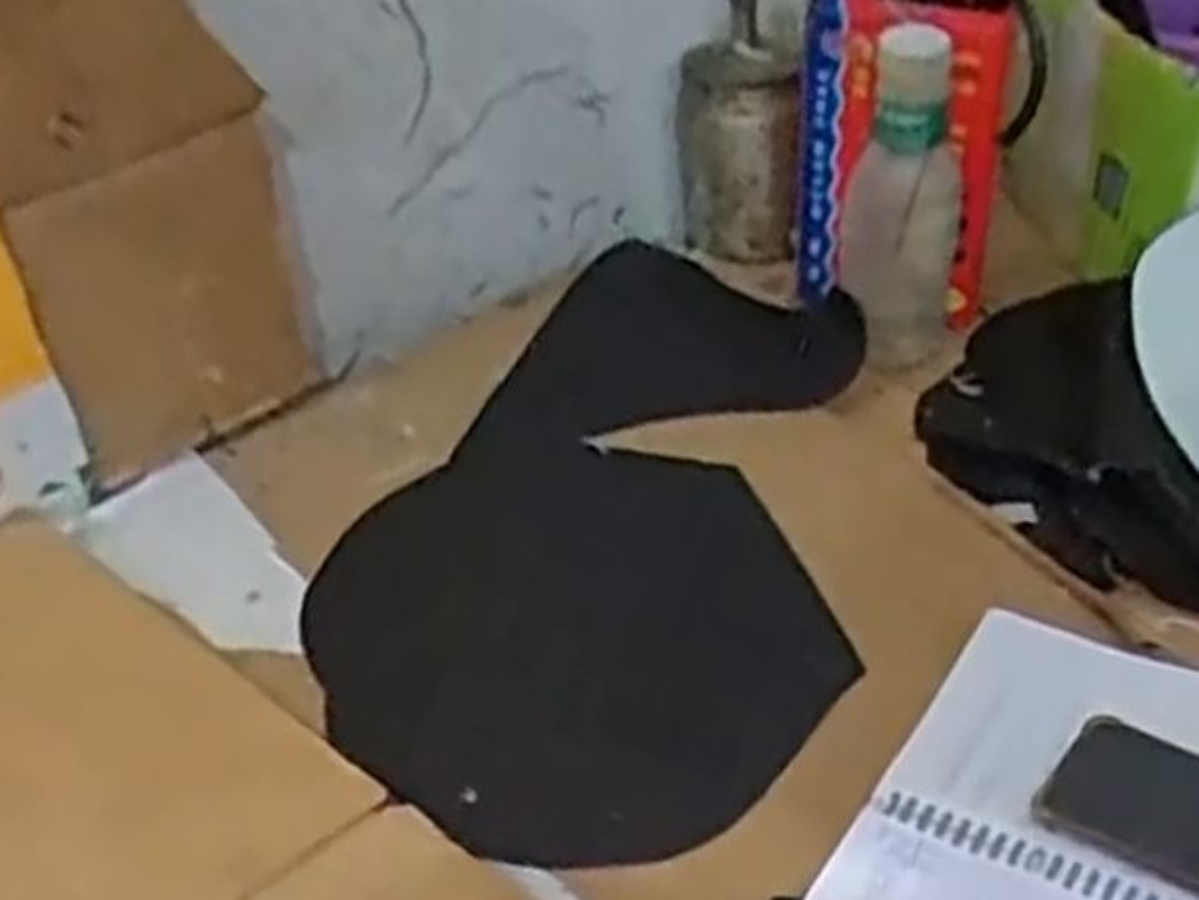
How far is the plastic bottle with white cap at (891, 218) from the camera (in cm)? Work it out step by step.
Edge pixels: (920, 23), (882, 369)
Actual size ≈ 20.1 cm
Size in the image = √((920 - 882)² + (369 - 23)²) = 348 px
Focal length ≈ 1530 px
Distance = focal length × actual size / size in the image = 1530 × 20.1 / 348 = 88.4 cm
